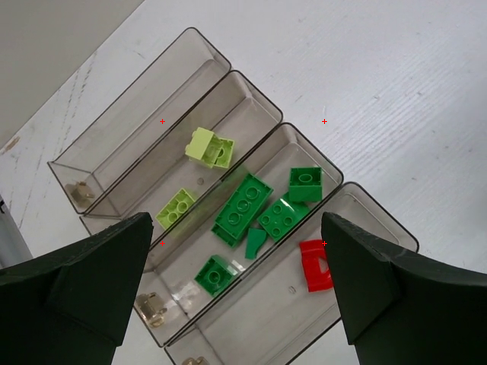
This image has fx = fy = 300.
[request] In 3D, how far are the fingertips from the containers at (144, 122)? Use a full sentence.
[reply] Right now, the containers at (144, 122) is 28.5cm from the gripper tips.
